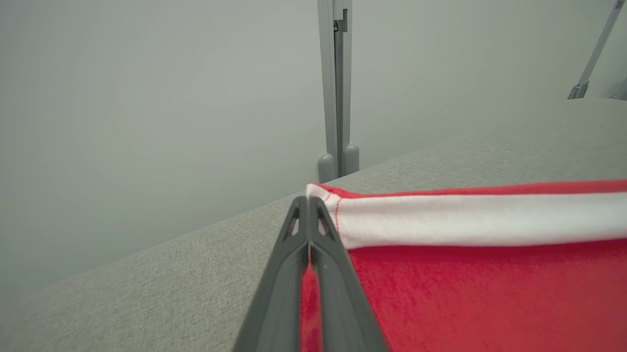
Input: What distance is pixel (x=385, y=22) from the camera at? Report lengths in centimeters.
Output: 44.8 cm.
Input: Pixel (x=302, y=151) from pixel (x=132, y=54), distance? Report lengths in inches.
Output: 12.0 in.
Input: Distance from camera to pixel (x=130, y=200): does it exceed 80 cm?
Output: No.
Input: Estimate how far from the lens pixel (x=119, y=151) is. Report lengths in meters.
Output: 0.349 m.
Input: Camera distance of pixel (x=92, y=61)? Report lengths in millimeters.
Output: 289 mm.
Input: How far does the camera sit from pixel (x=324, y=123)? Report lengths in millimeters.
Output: 494 mm.
